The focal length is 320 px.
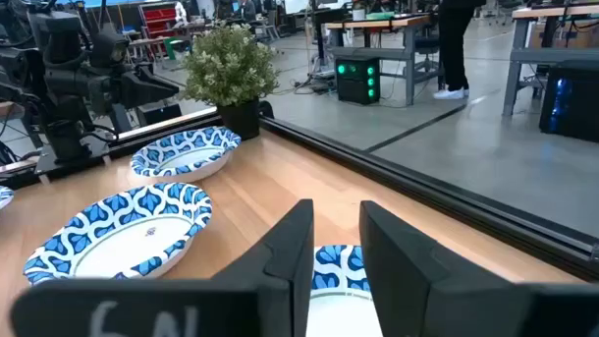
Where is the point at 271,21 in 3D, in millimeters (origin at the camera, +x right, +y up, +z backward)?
(-444, 2351, -5008)

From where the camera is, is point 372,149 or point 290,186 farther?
point 372,149

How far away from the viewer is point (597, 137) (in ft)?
7.243

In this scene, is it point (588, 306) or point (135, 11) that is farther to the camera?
point (135, 11)

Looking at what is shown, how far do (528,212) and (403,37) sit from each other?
8.407ft

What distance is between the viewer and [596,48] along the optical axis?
100.48 inches

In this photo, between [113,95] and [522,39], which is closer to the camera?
[113,95]

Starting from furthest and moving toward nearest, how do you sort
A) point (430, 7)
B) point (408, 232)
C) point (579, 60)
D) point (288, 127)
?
point (430, 7)
point (579, 60)
point (288, 127)
point (408, 232)

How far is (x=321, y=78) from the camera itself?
4305mm

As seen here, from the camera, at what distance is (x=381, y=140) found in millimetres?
2723

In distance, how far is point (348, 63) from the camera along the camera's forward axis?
11.733 ft

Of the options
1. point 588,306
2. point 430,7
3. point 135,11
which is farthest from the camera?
point 135,11

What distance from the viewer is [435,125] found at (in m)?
2.886

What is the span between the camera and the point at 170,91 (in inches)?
21.82

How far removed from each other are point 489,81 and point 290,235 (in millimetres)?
4394

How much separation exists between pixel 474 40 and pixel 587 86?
3.209 m

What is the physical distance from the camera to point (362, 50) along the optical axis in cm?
352.2

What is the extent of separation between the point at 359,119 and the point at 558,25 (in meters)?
1.896

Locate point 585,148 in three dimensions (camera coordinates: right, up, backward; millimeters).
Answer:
(2005, 137, -2168)

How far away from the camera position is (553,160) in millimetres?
2094

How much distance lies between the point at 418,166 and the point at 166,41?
395.3 cm

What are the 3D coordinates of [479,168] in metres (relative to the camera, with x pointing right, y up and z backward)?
(1.228, 0.000, -2.126)

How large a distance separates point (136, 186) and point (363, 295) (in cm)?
43.9
